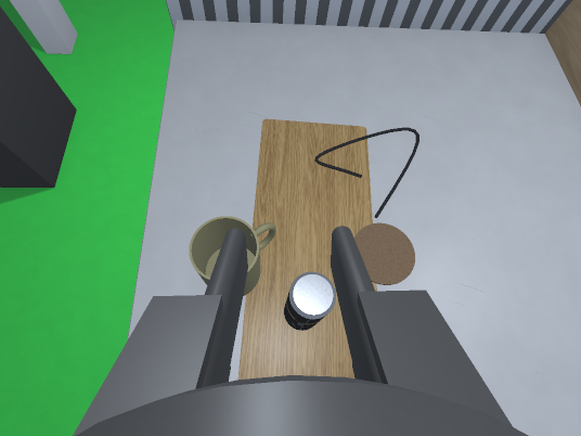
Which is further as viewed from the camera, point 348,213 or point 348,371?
point 348,213

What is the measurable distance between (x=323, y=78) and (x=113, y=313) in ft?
3.589

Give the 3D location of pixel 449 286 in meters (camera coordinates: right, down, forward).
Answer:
(0.251, 0.108, 0.525)

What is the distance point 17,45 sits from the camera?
119.9 centimetres

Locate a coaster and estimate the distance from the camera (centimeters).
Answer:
[386,253], 53.6 centimeters

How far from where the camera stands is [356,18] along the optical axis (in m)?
0.744

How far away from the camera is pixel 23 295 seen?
4.016 ft

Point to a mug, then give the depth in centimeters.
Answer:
(212, 241), 48.1 centimeters

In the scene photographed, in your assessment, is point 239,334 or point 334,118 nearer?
point 239,334

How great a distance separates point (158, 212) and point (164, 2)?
1.909 metres

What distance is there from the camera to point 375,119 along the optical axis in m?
0.653

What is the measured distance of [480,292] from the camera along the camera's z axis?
1.723 ft

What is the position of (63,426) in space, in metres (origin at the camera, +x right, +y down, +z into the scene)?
(-0.727, 0.669, 1.070)

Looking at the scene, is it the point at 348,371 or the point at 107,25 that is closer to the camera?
the point at 348,371

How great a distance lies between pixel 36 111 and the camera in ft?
4.242

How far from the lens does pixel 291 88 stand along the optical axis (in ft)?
2.205

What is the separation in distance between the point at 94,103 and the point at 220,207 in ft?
4.678

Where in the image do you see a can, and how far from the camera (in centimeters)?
[309,300], 36.8 centimeters

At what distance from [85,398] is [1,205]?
0.854 metres

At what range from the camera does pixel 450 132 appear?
2.140 ft
